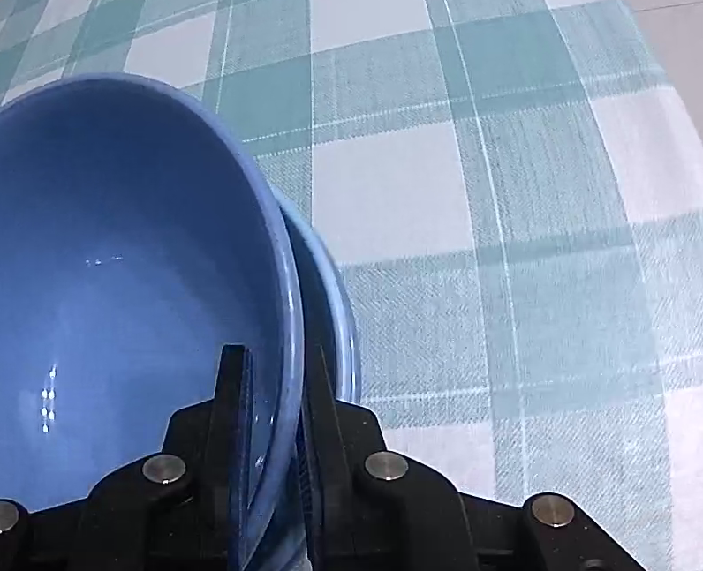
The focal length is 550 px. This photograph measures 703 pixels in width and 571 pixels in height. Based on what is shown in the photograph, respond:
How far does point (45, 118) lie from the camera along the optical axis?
0.494 ft

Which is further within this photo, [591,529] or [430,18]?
[430,18]

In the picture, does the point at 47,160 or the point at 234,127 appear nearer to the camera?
the point at 47,160

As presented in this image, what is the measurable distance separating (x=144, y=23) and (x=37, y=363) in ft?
1.027

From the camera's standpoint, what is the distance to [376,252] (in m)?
0.248

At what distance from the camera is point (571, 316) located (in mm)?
214

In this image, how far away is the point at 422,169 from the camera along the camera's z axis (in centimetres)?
25.8

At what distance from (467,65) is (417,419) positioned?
18.6cm

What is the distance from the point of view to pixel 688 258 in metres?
0.206

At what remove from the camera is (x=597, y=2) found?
10.55 inches

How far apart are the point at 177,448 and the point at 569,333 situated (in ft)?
0.565

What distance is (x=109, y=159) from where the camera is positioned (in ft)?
0.526

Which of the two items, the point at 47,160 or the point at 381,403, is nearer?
the point at 47,160

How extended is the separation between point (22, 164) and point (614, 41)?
0.973 feet

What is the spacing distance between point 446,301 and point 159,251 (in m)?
0.121

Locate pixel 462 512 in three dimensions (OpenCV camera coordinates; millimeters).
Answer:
(17, 33, 73)

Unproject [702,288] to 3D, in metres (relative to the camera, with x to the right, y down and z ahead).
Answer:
(0.153, 0.005, 0.200)

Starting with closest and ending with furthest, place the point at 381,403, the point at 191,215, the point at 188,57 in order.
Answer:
1. the point at 191,215
2. the point at 381,403
3. the point at 188,57

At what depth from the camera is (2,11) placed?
487 mm

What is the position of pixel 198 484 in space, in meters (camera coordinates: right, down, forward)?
(-0.023, 0.032, 0.079)

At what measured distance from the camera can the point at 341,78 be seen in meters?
0.295

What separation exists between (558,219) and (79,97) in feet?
0.653

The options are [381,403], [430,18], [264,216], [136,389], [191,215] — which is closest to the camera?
[264,216]
